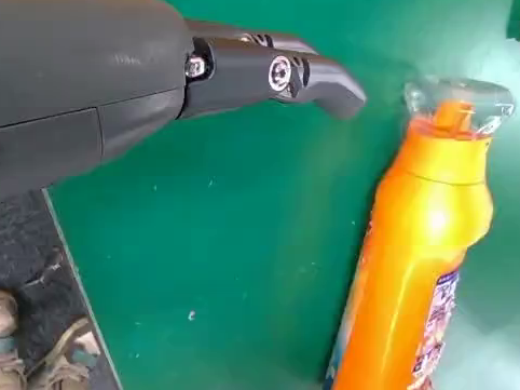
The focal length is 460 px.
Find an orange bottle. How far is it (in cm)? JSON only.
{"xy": [408, 287], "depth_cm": 30.6}
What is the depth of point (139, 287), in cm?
25.4
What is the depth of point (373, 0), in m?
0.251
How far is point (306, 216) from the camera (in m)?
0.298
